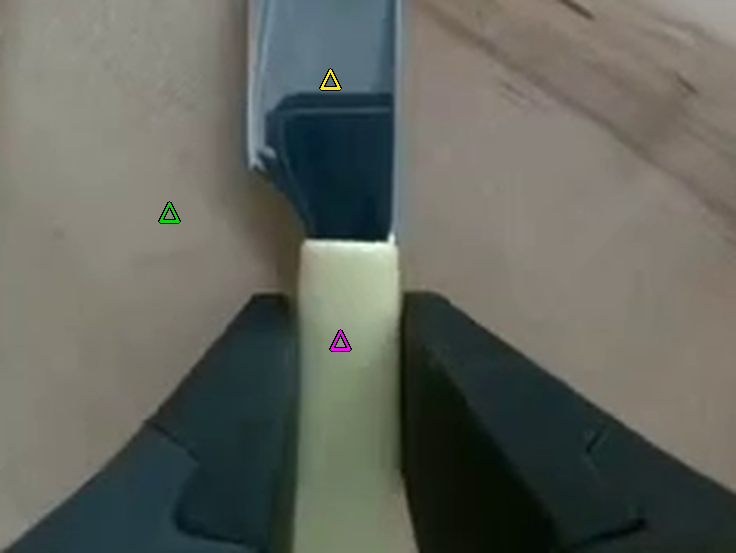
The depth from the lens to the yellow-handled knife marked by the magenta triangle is eleven centimetres.
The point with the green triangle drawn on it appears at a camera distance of eleven centimetres.
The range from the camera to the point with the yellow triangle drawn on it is ten centimetres.
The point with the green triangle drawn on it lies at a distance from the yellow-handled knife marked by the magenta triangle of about two centimetres.
